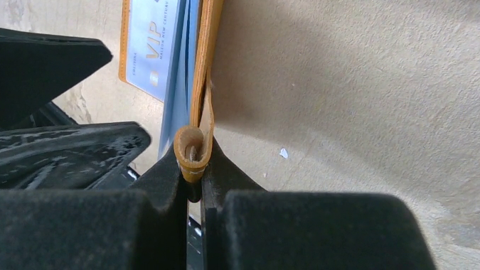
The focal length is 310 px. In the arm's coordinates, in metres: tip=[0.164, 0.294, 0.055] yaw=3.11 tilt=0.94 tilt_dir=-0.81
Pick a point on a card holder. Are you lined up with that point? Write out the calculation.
Card holder: pixel (193, 163)
Where the gripper would land if it went straight down: (195, 136)
Error right in the picture ≈ 0.036 m
Error up in the picture ≈ 0.012 m (measured parallel to the ground, though from here the point appears below the landing spot)
Picture right, in the arm's axes = (cos(yaw), sin(yaw)) = (cos(3.11), sin(3.11)) = (-1.000, 0.032)
Picture up, in the arm's axes = (-sin(yaw), cos(yaw)) = (-0.032, -1.000)
Move = error right × picture right + error up × picture up = 0.036 × (-1.000, 0.032) + 0.012 × (-0.032, -1.000) = (-0.036, -0.011) m
New position = tip + move = (0.164, 0.294) + (-0.036, -0.011) = (0.128, 0.283) m
Length of the move = √((-0.036)² + (-0.011)²) = 0.038 m
Lined up (within 0.02 m)? 0.038 ≥ 0.02, so no
